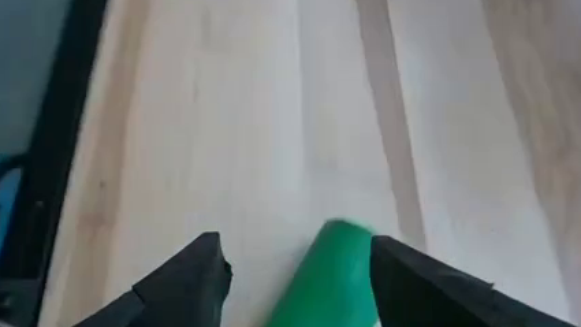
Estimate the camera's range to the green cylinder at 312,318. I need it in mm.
126 mm
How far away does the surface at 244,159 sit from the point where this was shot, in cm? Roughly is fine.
18 cm
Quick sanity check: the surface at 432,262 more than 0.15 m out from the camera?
No
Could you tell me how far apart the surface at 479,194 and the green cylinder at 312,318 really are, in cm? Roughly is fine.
8 cm
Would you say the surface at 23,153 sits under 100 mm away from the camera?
No
